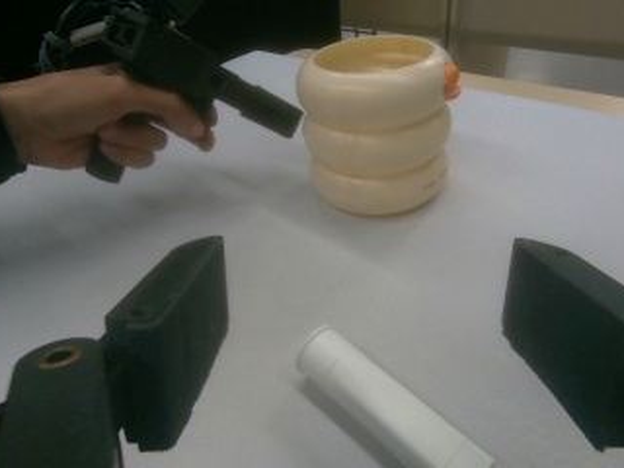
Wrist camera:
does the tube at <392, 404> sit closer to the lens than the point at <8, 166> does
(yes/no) yes
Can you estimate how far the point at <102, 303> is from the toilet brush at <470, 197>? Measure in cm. I can't tell, because I don't see any toilet brush.
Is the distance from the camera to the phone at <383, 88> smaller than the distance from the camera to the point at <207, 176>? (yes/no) I don't see a phone.
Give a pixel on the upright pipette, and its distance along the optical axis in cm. I can't see the upright pipette here.
